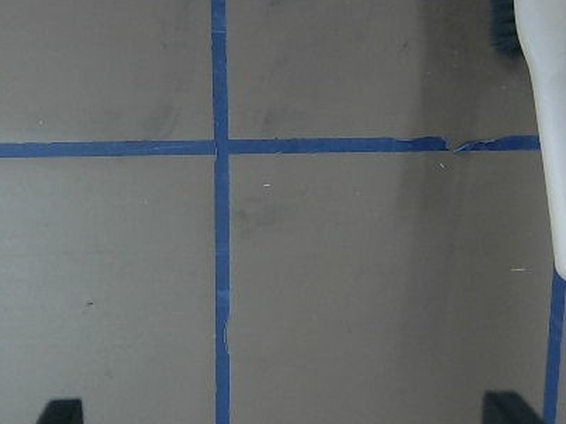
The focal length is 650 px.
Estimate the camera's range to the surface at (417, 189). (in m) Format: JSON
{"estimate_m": 0.458}
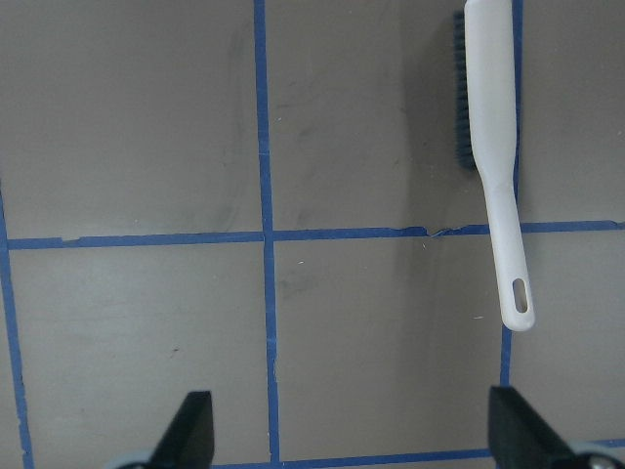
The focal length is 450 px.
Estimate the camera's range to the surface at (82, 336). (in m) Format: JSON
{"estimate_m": 0.434}
